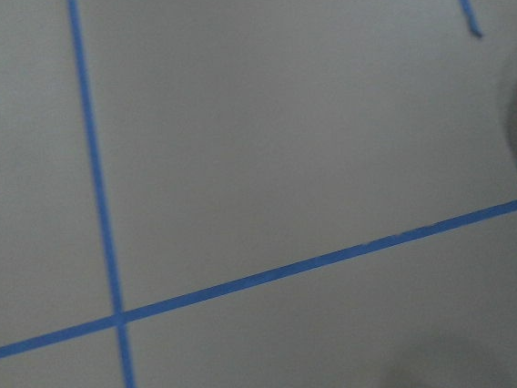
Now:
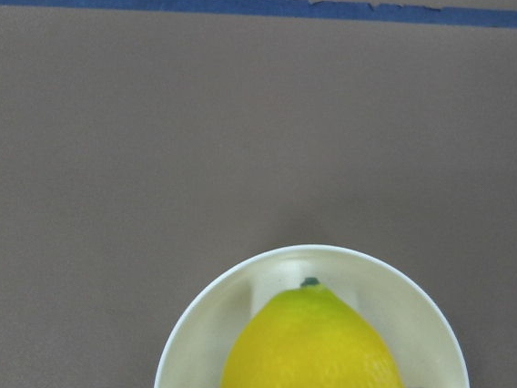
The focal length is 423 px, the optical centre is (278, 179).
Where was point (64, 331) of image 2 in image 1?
out of view
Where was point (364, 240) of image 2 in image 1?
out of view
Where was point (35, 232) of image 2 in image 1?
out of view
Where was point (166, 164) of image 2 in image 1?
out of view
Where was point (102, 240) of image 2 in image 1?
out of view
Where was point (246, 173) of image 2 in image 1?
out of view
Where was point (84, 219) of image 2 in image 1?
out of view
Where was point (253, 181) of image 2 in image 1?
out of view
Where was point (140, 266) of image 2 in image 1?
out of view
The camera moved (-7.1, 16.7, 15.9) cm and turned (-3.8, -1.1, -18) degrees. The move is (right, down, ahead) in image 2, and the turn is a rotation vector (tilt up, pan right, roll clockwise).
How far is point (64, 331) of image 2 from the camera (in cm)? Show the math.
Match in image 1: out of view, so can't triangulate
Estimated depth ≈ 19.6 cm
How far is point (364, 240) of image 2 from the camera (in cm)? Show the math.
Match in image 1: out of view, so can't triangulate
Estimated depth ≈ 20.8 cm
